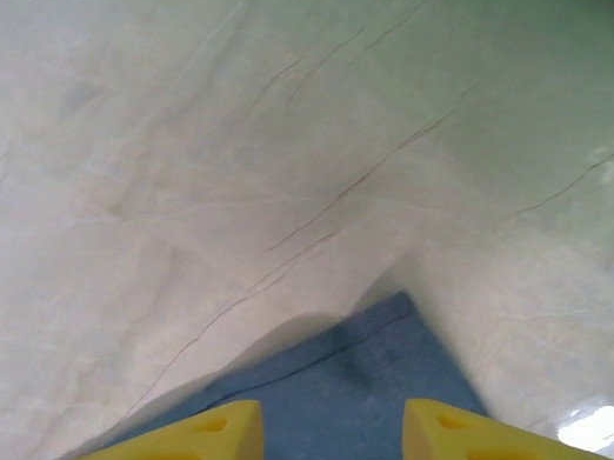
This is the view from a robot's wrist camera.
<question>Compute the norm of the vector from the surface at (451, 293) to the surface at (469, 88). Use centimeters. Roughly is fine. Reply in plain English.</question>
<answer>About 6 cm, straight-line.</answer>
<question>how far away is the surface at (221, 155) from the camera in this shot
Use centimeters. Roughly is fine. Reply in plain English.</question>
<answer>About 13 cm from the camera.</answer>
<question>What depth does the camera see the surface at (451, 293) at in centimeters? Roughly is fine. Reply in plain English.</question>
<answer>It's about 13 cm away.</answer>
<question>For this image, determine the depth of the surface at (460, 160). Use centimeters. Roughly is fine. Reply in plain English.</question>
<answer>12 cm.</answer>
<question>Tell me how far into the scene the surface at (195, 368) sits, measured from the camera. Use centimeters. Roughly is fine. Reply in plain English.</question>
<answer>Approximately 14 cm.</answer>
